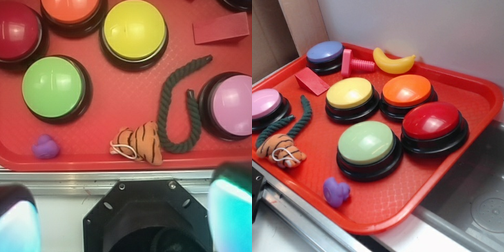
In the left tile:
How long is the wedge at column 221, row 29 in reality?
6.7 cm.
Depth of the wedge at column 221, row 29 from the viewer?
28.4 cm.
